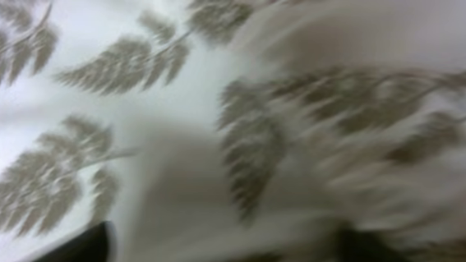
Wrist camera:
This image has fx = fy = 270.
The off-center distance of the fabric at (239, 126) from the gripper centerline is 0.2 inches right.
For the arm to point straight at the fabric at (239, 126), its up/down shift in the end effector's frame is 1.2 inches up.
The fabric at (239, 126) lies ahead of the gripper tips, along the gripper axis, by 1.5 inches.
